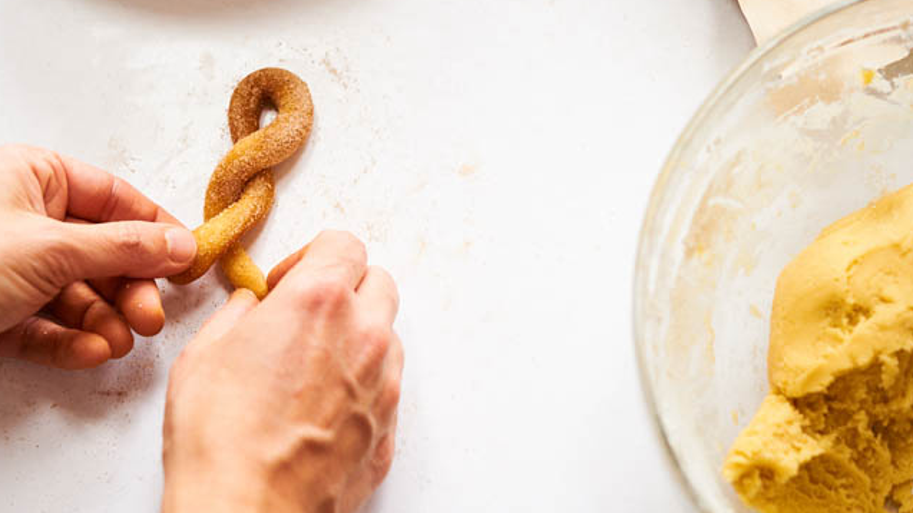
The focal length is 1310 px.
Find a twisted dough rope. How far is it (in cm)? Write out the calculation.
Pixel: (250, 174)
Endpoints: (192, 280), (284, 70)
Size in pixels = sqrt((284 - 192)^2 + (280 - 70)^2) = 229 px
Actual size: about 9.5 cm
Depth = focal length * actual size / size in pixels = 1310 * 9.5 / 229 = 54.3 cm
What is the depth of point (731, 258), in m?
0.51
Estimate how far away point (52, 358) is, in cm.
53.0
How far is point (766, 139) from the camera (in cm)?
51.4
